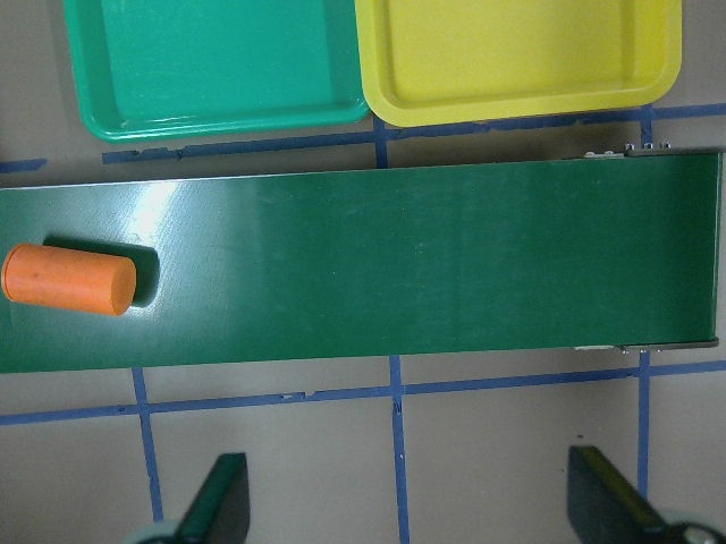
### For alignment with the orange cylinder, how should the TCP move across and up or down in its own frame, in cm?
Left: 25.7 cm, then up: 2.9 cm.

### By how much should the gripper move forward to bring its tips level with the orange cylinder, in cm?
24.0 cm.

